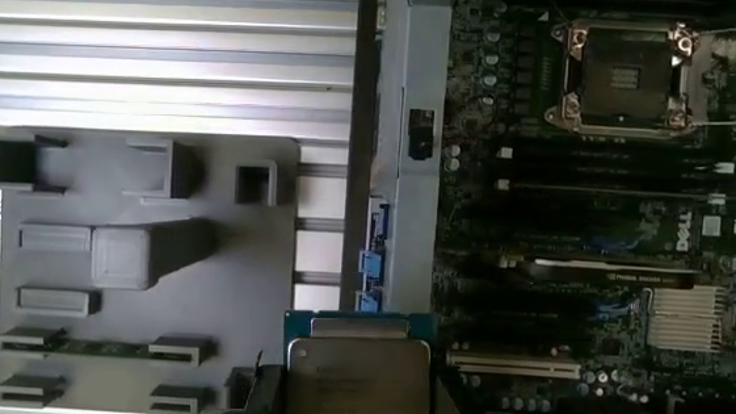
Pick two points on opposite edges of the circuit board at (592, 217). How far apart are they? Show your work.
Physical size ≈ 26.5 cm
Opposite edges: (581, 400), (606, 7)
Size in the image = sqrt((606 - 581)^2 + (400 - 7)^2) = 394 px
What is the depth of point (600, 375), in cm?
35.5
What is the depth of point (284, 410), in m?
0.15
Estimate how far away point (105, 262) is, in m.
0.24
